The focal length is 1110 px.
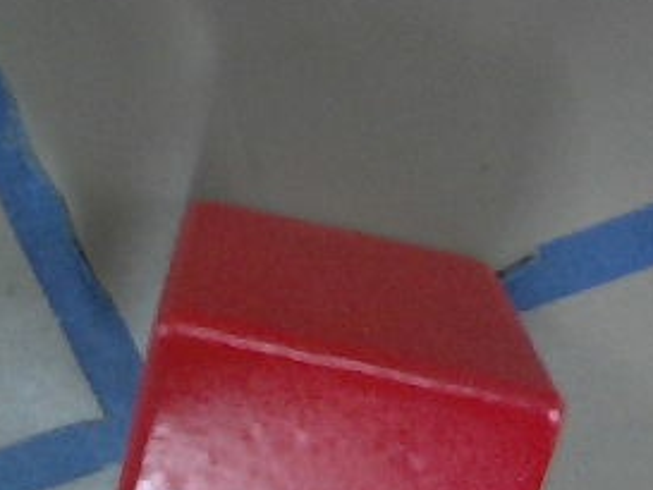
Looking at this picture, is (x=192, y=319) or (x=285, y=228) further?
(x=285, y=228)

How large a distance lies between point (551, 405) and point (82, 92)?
0.083 meters

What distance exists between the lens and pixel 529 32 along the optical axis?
0.541ft

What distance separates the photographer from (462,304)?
15.6 cm

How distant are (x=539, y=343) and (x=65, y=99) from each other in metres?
0.085

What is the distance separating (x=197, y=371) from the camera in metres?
0.131

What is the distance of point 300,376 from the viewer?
131 mm

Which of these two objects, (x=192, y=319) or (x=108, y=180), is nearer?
(x=192, y=319)

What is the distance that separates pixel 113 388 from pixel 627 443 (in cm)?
8.6

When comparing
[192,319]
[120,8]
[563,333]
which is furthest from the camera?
[563,333]

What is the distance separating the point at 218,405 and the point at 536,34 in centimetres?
7.5

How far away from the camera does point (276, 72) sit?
0.545 feet

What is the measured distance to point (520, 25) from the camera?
0.165 meters

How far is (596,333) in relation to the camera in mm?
182

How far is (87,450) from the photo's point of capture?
0.187m

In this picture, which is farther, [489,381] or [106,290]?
[106,290]

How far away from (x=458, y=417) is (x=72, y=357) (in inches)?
2.95

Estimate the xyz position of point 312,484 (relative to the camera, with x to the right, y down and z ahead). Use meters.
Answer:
(-0.002, 0.029, 0.135)

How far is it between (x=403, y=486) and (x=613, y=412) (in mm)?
64

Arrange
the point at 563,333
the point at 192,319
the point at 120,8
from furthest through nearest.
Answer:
the point at 563,333
the point at 120,8
the point at 192,319

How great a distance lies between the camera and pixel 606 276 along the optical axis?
0.179 metres

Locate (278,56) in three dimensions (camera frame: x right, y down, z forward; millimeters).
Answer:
(-7, -29, 165)

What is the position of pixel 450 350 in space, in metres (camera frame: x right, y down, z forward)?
(0.015, 0.013, 0.141)
